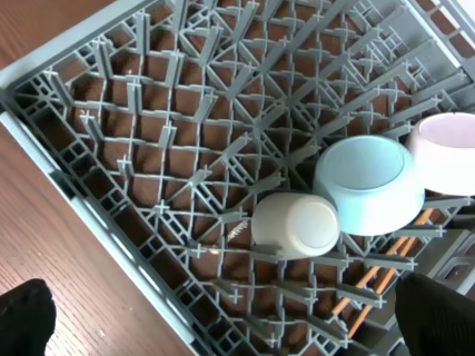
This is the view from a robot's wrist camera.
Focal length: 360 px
How far does the arm still need to advance before the fingertips are even with the light blue bowl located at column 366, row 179?
a) 5 inches
b) 21 inches
c) 10 inches
d) 46 inches
Answer:
c
Tell me if the light blue bowl is further right than the fingers.
a) Yes
b) No
Answer:
a
